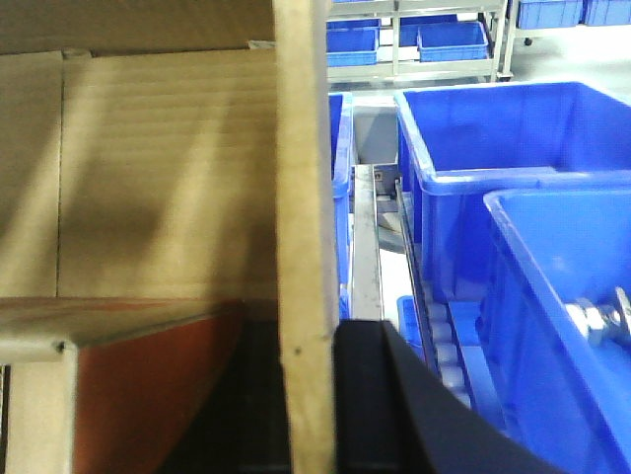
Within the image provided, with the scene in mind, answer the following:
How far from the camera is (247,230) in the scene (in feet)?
0.852

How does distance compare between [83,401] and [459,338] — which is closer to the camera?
[83,401]

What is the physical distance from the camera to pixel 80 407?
0.100 meters

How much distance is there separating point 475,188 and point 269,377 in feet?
1.594

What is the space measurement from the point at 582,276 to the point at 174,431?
530 mm

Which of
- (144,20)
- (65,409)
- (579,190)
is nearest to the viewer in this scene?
(65,409)

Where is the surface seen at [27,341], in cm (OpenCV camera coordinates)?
(-5.8, 2.4, 10.0)

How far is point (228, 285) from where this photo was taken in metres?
0.253

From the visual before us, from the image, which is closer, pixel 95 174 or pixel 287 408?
pixel 287 408

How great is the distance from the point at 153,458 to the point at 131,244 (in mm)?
160

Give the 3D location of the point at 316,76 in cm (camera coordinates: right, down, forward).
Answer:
(0.0, -2.5, 8.5)

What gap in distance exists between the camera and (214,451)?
0.075 meters

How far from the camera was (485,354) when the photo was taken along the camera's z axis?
53.1 centimetres

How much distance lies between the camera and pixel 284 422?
81mm

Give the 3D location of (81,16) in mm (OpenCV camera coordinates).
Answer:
(-117, -103, 248)

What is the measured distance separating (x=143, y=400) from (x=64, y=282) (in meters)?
0.170

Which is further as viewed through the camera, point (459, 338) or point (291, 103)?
point (459, 338)

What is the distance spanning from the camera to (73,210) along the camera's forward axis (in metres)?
0.274

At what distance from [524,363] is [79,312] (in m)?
0.386

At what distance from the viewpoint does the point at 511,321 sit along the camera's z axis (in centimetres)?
44.1

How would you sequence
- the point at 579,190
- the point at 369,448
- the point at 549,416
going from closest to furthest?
the point at 369,448 → the point at 549,416 → the point at 579,190

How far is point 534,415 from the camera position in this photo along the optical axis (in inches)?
15.83

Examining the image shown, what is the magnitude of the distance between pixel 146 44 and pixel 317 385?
23.5 cm
